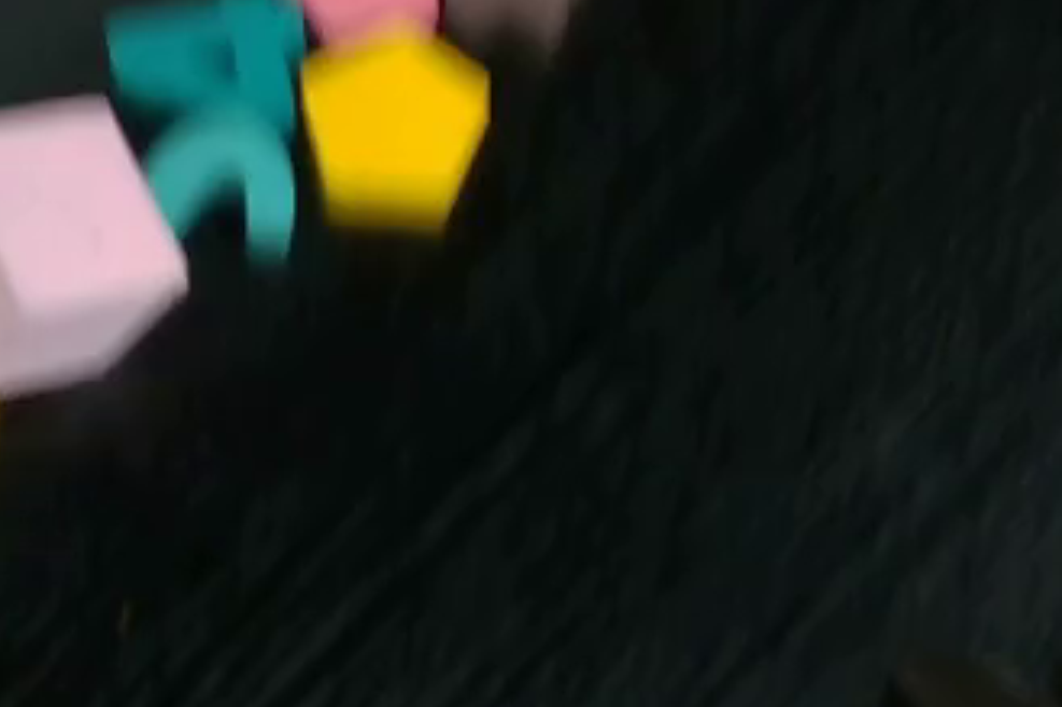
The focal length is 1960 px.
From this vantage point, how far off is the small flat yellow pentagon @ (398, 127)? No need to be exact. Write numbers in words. fourteen inches
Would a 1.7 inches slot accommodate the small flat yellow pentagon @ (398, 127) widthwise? yes
